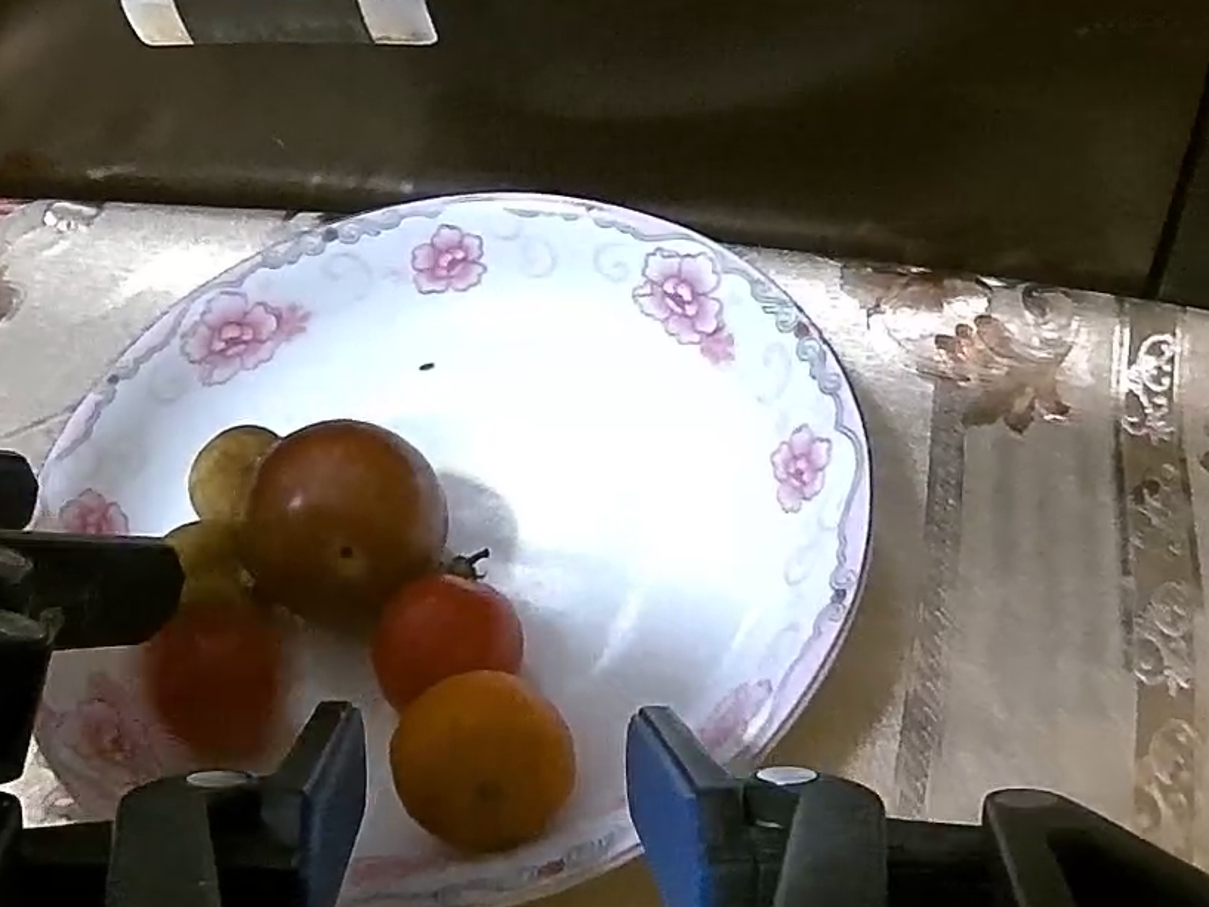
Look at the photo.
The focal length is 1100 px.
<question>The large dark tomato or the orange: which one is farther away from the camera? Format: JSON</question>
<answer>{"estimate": "large dark tomato"}</answer>
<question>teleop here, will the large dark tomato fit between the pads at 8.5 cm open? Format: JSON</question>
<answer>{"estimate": true}</answer>
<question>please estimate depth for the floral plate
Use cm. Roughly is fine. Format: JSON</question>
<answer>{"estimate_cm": 22}</answer>
